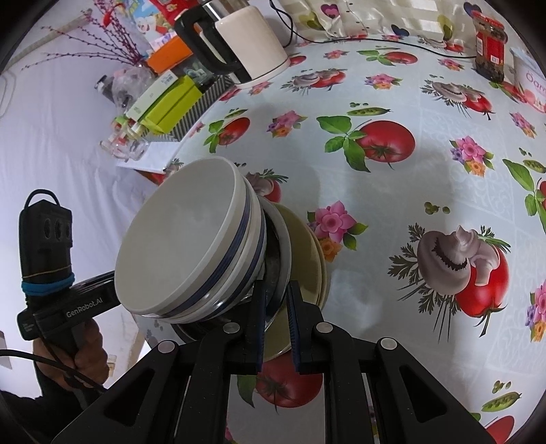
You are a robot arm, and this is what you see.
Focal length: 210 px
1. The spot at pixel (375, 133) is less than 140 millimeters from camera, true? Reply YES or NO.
NO
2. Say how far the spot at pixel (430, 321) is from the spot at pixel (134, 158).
799 millimeters
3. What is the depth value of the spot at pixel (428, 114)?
170 millimeters
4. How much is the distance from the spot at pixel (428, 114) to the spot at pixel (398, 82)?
87 millimeters
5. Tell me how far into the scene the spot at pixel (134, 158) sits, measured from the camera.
565 millimeters
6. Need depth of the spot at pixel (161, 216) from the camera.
157 millimeters
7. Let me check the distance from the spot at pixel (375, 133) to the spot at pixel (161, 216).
232 millimeters
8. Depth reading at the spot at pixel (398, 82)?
207 millimeters
